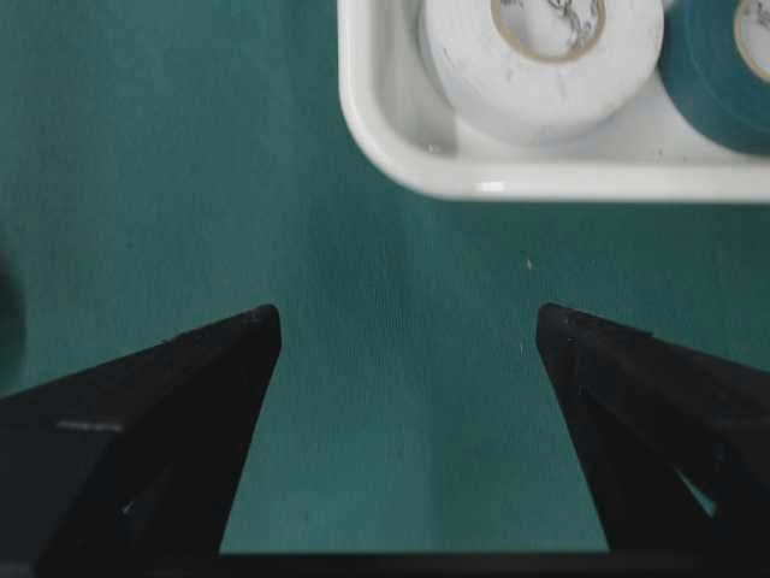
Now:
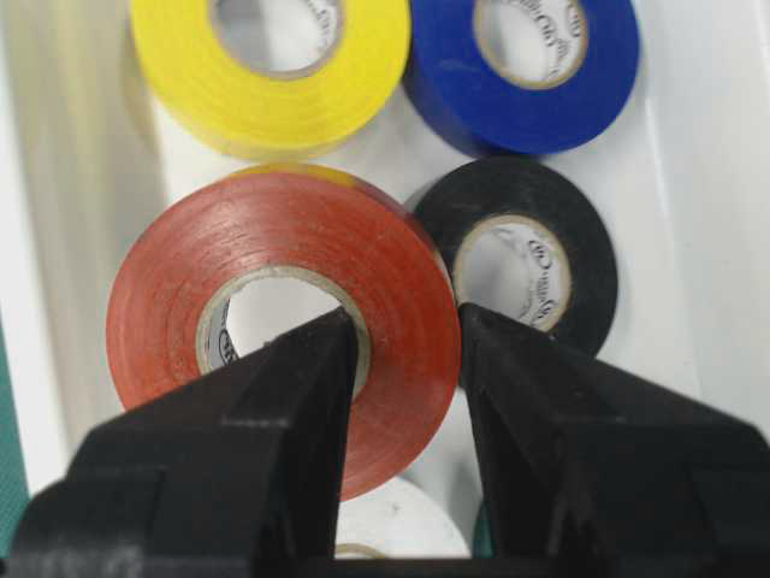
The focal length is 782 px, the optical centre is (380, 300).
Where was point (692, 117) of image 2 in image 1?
out of view
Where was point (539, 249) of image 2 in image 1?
out of view
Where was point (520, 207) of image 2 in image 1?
out of view
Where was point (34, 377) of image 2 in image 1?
out of view
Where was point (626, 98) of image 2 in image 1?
out of view
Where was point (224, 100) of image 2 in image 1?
out of view
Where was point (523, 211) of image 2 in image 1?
out of view
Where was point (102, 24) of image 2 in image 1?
out of view
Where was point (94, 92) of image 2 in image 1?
out of view
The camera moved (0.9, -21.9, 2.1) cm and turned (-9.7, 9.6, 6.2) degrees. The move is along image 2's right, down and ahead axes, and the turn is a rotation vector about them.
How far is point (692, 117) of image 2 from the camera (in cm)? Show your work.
Match in image 1: out of view, so can't triangulate
Depth ≈ 25.3 cm
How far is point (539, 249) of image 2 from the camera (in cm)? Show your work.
Match in image 1: out of view, so can't triangulate
Depth ≈ 23.5 cm
